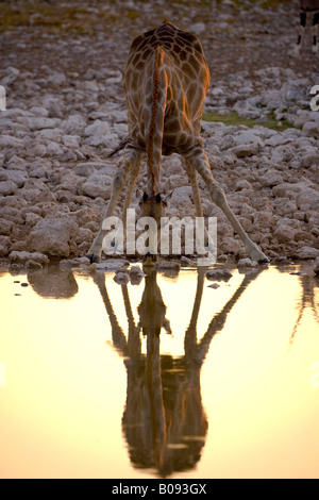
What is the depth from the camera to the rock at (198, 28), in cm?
2023.4
